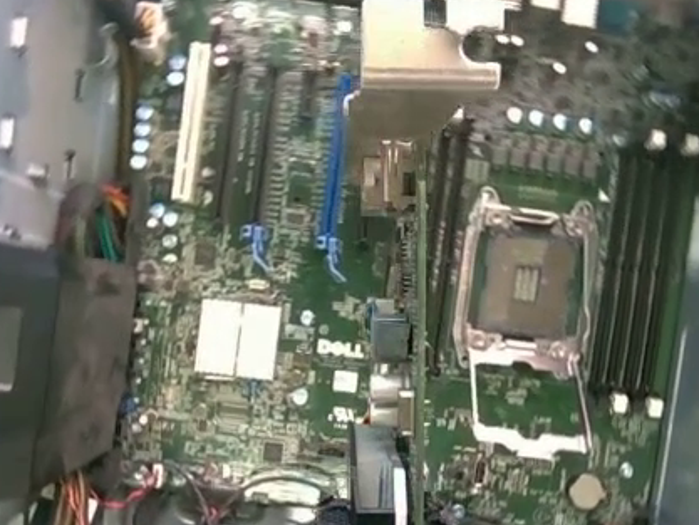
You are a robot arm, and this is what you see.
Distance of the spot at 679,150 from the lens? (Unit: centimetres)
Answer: Approx. 38 centimeters.
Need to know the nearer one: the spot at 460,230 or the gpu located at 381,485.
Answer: The gpu located at 381,485.
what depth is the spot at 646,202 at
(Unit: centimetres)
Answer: Approx. 38 centimeters.
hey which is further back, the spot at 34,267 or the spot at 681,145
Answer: The spot at 681,145.
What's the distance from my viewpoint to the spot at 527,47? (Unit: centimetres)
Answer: Approx. 39 centimeters.
